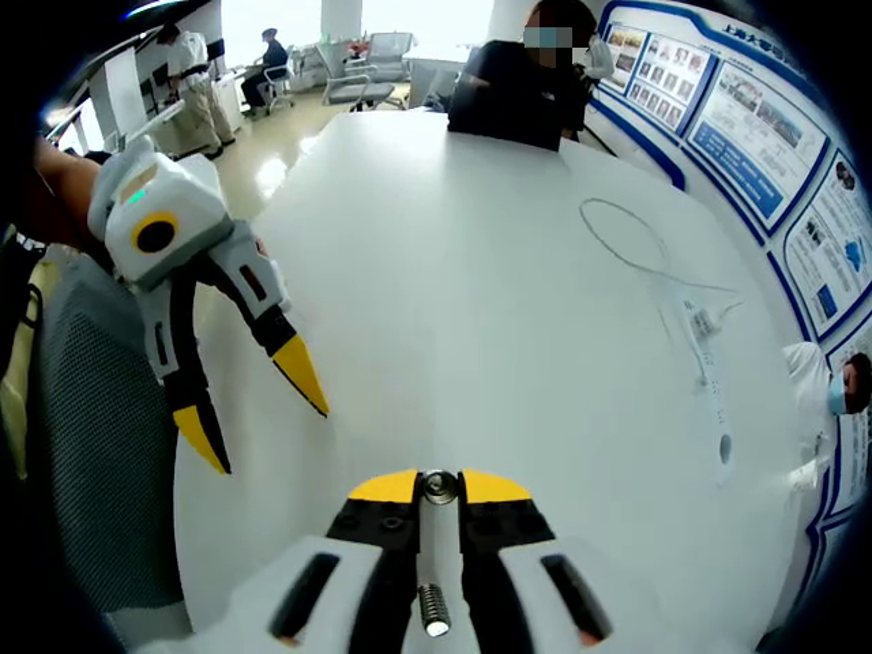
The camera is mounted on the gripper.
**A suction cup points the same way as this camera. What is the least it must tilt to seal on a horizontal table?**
around 30°

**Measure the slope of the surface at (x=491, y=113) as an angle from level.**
around 88°

